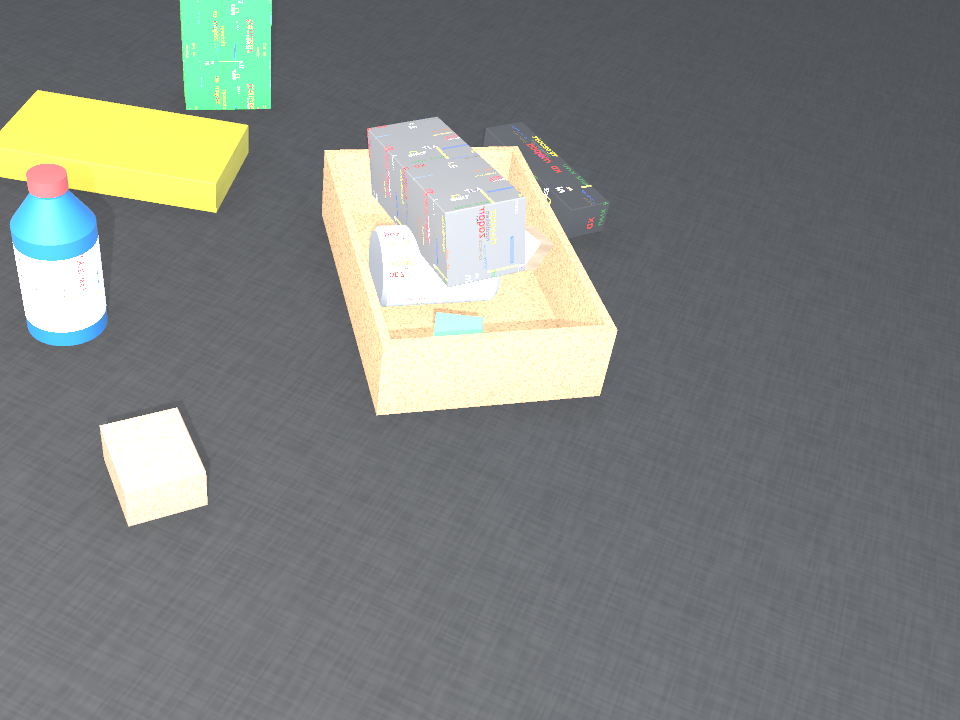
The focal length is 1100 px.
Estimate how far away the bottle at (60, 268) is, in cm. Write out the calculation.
True span ≈ 15.5 cm
Opposite edges: (43, 164), (73, 344)
Span in the image = √((73 - 43)² + (344 - 164)²) = 182 px
Distance = focal length · true span / span in the image = 1100 · 15.5 / 182 = 93.7 cm
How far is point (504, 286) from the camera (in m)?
1.071
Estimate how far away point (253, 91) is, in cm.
126.0
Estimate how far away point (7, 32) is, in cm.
134.0
